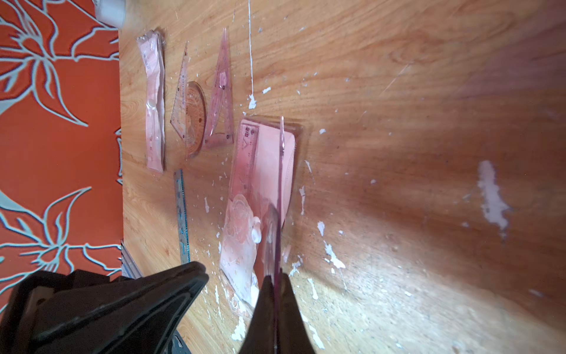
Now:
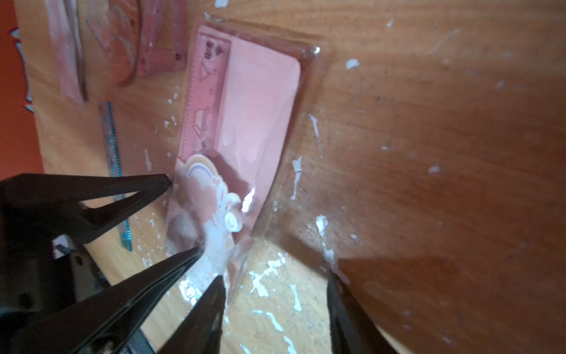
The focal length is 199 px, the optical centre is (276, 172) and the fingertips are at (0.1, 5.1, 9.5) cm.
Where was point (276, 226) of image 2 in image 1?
[294, 236]
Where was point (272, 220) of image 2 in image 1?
[291, 231]
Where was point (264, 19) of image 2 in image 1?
[275, 113]
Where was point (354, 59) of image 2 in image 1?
[323, 128]
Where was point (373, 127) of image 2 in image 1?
[338, 163]
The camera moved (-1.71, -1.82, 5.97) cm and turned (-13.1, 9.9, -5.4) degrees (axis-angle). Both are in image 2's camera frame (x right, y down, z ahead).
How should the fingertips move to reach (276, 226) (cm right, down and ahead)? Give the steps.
In image 1: (294, 236)
Lens distortion: small
Without the rotation = (294, 236) rotated by (13.1, -9.9, 5.4) degrees = (256, 188)
Shift in y = 188 − 226 = -38 px
Pixels from centre = 188 − 172 = 16 px
Depth = (focal length × move down − pixels from centre × move ahead) / shift = (199 × (-1.82) − 16 × 5.97) / (-38) = (-362.18 − 95.52) / (-38) = -457.7 / (-38) = 12.0 cm
Right of the camera ≈ 0.0 cm
Down from the camera ≈ 3.1 cm
Offset = (right, down, depth) − fingertips = (0.0, 3.1, 12.0) − (0.1, 5.1, 9.5) = (-0.1, -2.0, 2.5) cm
Would the fingertips close on that exact spot? no
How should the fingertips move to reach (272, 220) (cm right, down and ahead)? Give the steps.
In image 1: (291, 231)
Lens distortion: small
Without the rotation = (291, 231) rotated by (13.1, -9.9, 5.4) degrees = (253, 183)
Shift in y = 183 − 220 = -37 px
Pixels from centre = 183 − 172 = 11 px
Depth = (focal length × move down − pixels from centre × move ahead) / shift = (199 × (-1.82) − 11 × 5.97) / (-37) = (-362.18 − 65.67) / (-37) = -427.85 / (-37) = 11.6 cm
Right of the camera ≈ -0.2 cm
Down from the camera ≈ 2.6 cm
Offset = (right, down, depth) − fingertips = (-0.2, 2.6, 11.6) − (0.1, 5.1, 9.5) = (-0.3, -2.5, 2.1) cm
Would the fingertips close on that exact spot? no
